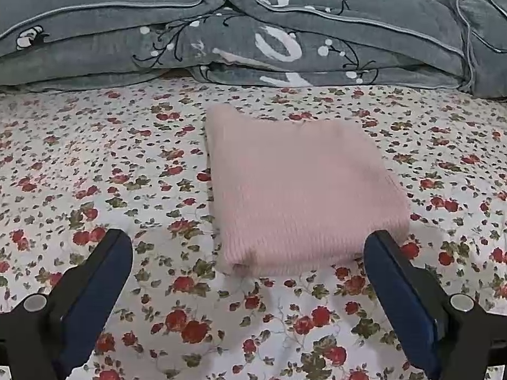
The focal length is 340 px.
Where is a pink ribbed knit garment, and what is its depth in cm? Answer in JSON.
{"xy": [300, 192], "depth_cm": 32.5}
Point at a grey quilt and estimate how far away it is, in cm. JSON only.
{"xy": [72, 14], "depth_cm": 55.7}
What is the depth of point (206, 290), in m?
0.296
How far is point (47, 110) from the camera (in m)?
0.594
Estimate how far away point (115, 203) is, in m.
0.381
